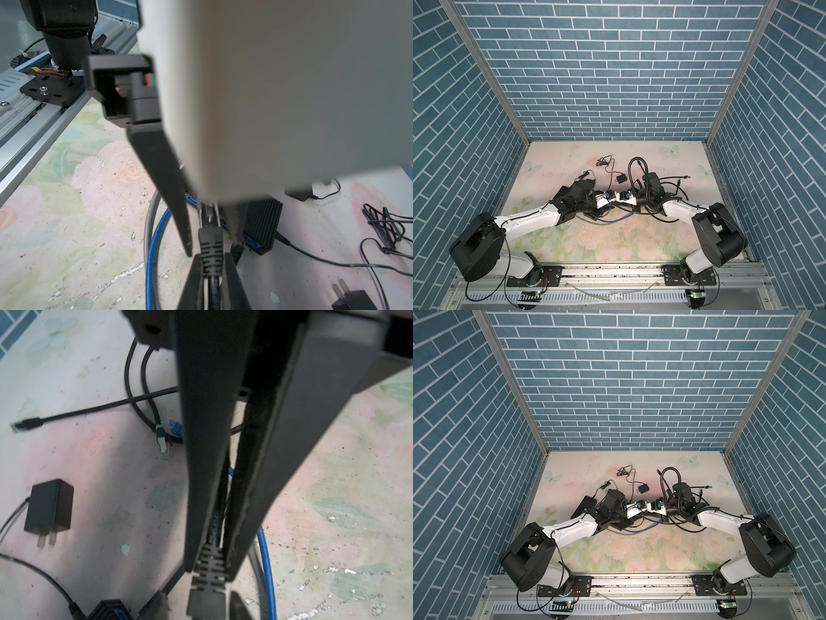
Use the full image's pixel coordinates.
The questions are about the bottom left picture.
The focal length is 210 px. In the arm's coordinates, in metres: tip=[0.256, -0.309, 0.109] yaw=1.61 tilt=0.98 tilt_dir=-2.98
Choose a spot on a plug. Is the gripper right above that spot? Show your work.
Plug: pixel (206, 601)
Spot straight below the gripper: (193, 601)
Error right in the image ≈ 0.009 m
Error up in the image ≈ -0.001 m
Image right, in the arm's axes = (cos(yaw), sin(yaw)) = (cos(1.61), sin(1.61)) = (-0.039, 0.999)
Image up, in the arm's axes = (-sin(yaw), cos(yaw)) = (-0.999, -0.039)
Move = error right × image right + error up × image up = 0.009 × (-0.039, 0.999) + (-0.001) × (-0.999, -0.039) = (0.001, 0.009) m
Target = tip + move = (0.256, -0.309) + (0.001, 0.009) = (0.257, -0.300) m
Distance to move = √(0.001² + 0.009²) = 0.009 m
Lined up (within 0.02 m)? 0.009 < 0.02, so yes
